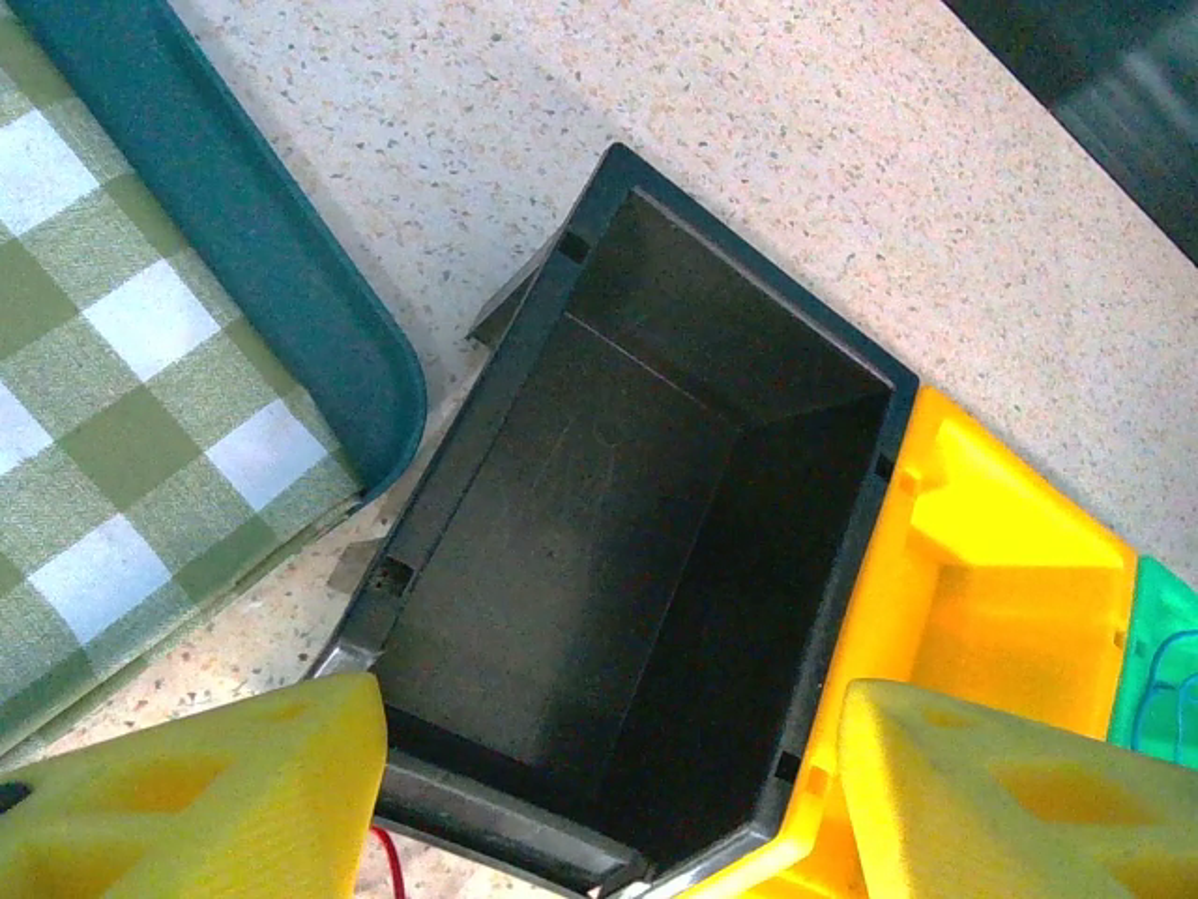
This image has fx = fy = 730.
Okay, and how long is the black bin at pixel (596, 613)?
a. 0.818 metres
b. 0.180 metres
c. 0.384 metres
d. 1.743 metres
b

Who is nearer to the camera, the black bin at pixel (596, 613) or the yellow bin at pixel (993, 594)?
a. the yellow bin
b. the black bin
b

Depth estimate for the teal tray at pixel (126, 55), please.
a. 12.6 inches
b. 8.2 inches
b

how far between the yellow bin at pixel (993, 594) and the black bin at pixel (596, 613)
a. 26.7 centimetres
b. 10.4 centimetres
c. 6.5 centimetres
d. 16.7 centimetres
d

